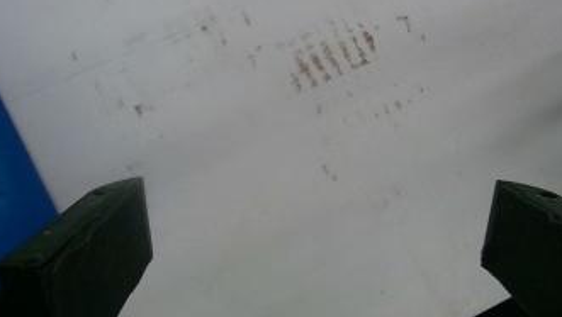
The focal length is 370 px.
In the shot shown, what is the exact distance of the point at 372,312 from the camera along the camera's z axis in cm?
28.7

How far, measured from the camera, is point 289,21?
281mm

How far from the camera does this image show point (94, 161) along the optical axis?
0.866 feet

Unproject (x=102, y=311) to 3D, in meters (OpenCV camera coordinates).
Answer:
(-0.037, 0.031, 0.074)

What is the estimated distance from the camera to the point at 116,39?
0.875 feet

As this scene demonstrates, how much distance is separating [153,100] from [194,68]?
3.8 cm

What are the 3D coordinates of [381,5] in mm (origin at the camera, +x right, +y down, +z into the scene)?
(78, -119, 290)

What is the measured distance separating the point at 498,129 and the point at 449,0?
0.111m

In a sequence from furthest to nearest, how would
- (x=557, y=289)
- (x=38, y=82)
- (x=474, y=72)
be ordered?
1. (x=474, y=72)
2. (x=38, y=82)
3. (x=557, y=289)

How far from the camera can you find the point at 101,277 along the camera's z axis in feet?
0.241

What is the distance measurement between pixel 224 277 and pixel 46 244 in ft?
0.727

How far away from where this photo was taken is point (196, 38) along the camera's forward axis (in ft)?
0.896

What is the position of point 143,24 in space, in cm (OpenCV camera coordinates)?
(-10.0, -9.7, 26.9)

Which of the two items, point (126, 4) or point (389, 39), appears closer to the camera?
point (126, 4)

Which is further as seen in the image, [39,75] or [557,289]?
[39,75]

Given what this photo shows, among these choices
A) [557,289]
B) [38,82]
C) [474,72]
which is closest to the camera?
[557,289]

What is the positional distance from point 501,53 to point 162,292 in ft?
1.075

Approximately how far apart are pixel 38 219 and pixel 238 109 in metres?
0.152

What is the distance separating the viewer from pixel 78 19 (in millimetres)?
264

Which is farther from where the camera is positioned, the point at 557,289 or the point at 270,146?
the point at 270,146

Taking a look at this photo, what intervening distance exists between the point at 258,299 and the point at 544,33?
31.7cm

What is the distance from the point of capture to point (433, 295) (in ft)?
0.964

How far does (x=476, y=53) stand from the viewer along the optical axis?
0.300 meters
